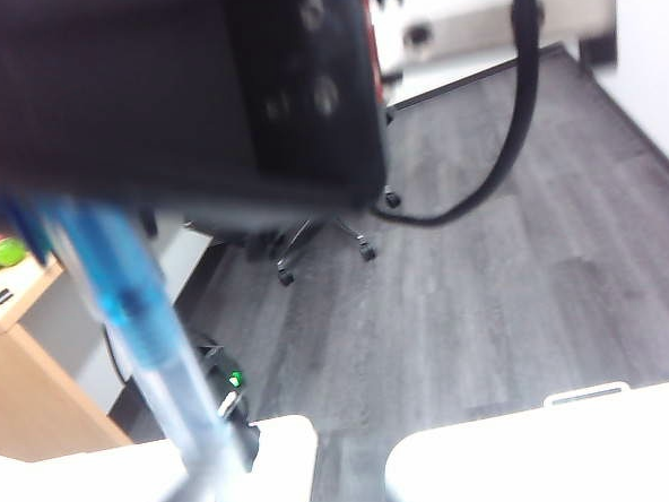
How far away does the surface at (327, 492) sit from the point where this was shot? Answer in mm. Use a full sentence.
Along the camera's viewing axis, the surface at (327, 492) is 1235 millimetres out.

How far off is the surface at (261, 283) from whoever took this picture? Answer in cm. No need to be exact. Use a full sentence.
The range from the camera to the surface at (261, 283) is 215 centimetres.

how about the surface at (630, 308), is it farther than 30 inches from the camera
yes

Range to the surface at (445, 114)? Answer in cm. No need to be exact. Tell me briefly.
The depth of the surface at (445, 114) is 283 centimetres.

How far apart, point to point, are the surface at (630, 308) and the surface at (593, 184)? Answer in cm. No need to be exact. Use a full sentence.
The actual distance between the surface at (630, 308) and the surface at (593, 184) is close to 64 centimetres.

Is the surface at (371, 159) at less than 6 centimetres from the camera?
no

